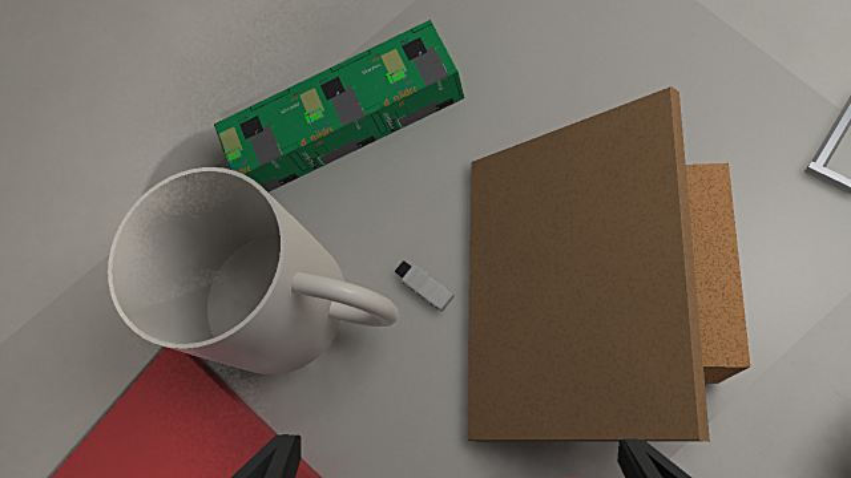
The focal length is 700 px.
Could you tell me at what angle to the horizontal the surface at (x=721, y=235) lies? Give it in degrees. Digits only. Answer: 0
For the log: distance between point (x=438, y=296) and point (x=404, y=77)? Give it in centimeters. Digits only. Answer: 12.4
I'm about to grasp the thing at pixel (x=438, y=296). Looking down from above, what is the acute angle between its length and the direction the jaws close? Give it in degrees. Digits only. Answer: 38
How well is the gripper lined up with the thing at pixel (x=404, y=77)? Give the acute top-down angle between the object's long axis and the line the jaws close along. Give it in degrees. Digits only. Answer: 24
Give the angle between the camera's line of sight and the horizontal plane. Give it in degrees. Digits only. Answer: 70
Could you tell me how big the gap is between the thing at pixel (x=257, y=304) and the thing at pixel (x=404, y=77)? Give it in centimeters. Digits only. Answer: 2.6
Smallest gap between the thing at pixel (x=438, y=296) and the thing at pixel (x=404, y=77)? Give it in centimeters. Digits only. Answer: 7.7
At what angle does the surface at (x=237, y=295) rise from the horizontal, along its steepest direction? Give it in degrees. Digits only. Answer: 0
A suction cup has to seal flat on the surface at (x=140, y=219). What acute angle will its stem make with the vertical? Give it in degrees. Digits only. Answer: 90
